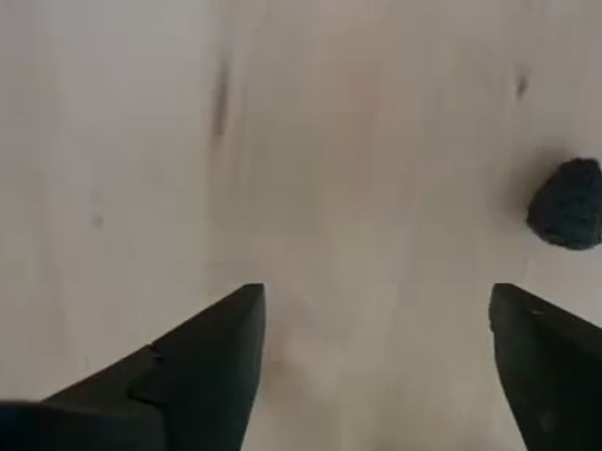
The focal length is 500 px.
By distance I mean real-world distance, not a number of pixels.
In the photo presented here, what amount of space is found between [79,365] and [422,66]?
0.146 meters

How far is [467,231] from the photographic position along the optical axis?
15.9 cm

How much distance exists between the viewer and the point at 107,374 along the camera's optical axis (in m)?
0.067

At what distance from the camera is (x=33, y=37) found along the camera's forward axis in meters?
0.139

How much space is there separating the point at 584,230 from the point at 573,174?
0.056ft

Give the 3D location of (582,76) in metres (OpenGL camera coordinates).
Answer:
(0.086, 0.045, -0.145)

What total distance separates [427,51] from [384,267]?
0.068 metres

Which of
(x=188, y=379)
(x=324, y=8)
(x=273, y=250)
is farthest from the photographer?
(x=273, y=250)

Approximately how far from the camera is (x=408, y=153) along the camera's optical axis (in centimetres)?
15.1

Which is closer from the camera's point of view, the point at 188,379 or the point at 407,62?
the point at 188,379

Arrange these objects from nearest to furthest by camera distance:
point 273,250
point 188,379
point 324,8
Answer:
point 188,379
point 324,8
point 273,250

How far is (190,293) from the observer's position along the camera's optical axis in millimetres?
163

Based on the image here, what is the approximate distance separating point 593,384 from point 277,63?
0.113m

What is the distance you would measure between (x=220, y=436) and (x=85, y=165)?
0.329ft

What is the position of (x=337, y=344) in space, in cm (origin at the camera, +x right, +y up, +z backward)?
(1.3, -4.0, -17.0)

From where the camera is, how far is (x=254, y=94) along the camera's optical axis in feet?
0.476

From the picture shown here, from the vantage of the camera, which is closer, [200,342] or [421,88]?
[200,342]

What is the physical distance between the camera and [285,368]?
172 millimetres

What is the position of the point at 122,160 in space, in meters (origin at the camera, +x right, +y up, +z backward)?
(-0.053, 0.019, -0.150)

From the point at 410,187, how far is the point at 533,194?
41 millimetres

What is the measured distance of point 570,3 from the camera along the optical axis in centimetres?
13.9

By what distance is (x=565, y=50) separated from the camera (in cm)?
14.3

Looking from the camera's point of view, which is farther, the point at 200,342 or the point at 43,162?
the point at 43,162
